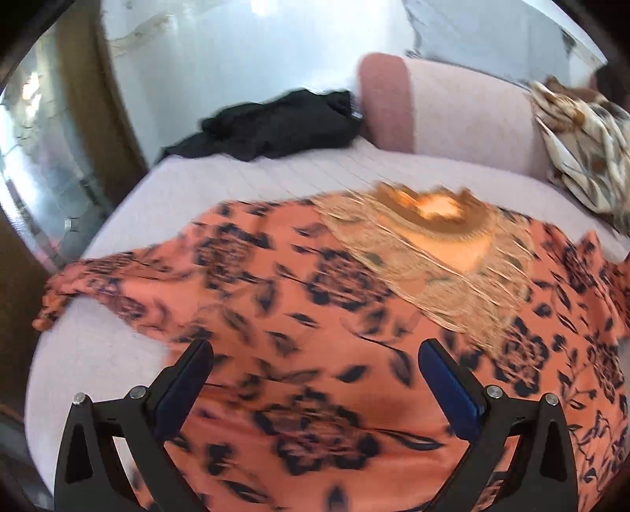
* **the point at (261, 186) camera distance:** 350 mm.
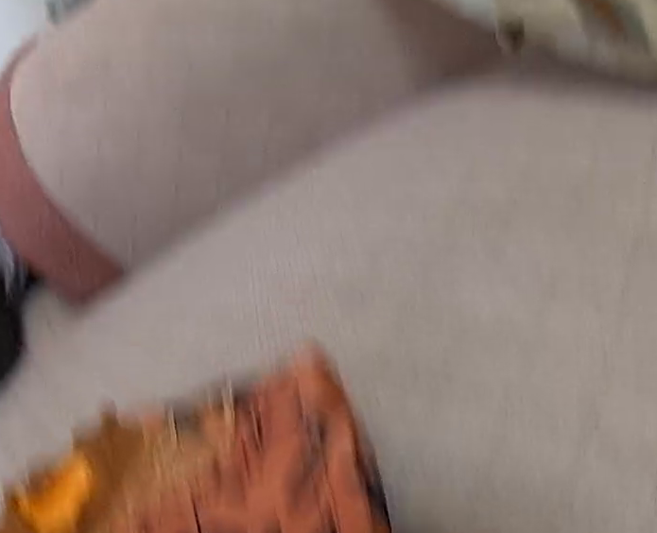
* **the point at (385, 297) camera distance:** 302 mm.
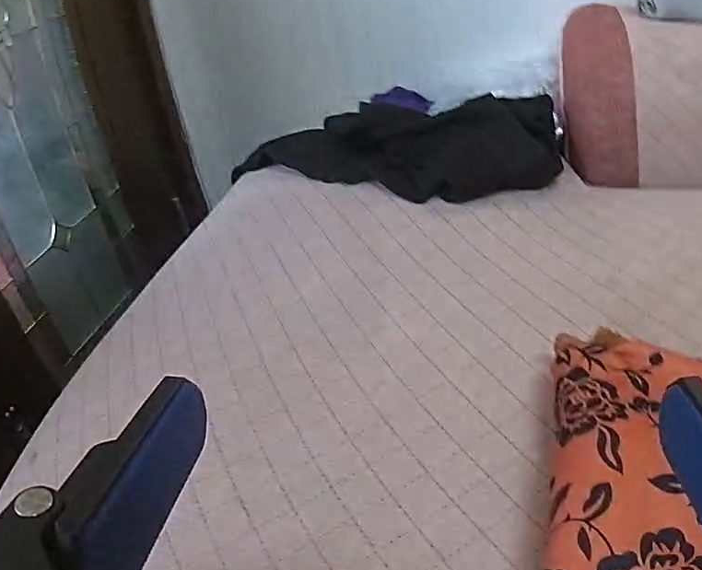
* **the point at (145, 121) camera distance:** 1077 mm.
